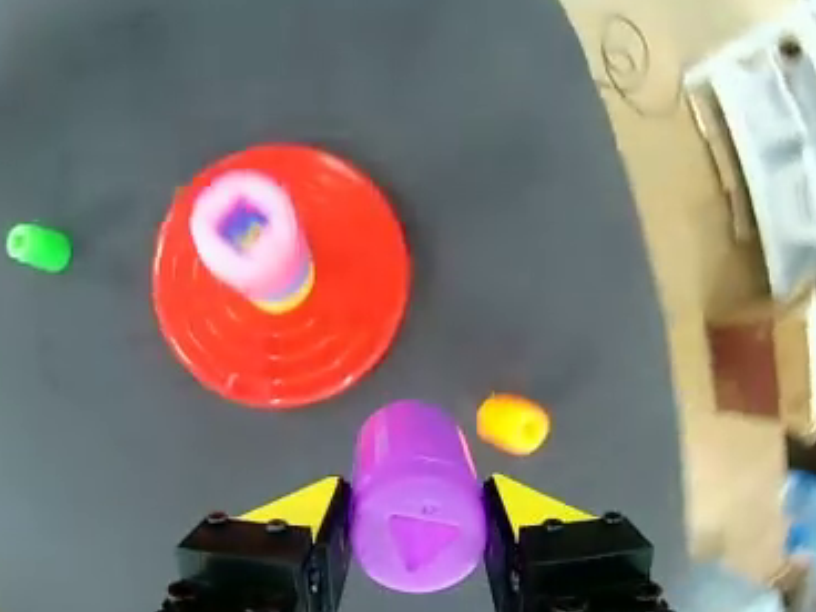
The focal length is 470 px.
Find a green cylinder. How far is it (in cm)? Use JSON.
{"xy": [34, 247], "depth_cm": 22.0}
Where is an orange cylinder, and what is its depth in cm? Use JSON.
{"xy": [515, 424], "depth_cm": 29.4}
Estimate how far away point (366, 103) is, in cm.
32.0
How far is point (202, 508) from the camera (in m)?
0.29
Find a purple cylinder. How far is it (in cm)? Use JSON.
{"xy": [417, 497], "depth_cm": 9.3}
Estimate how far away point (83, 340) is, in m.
0.27
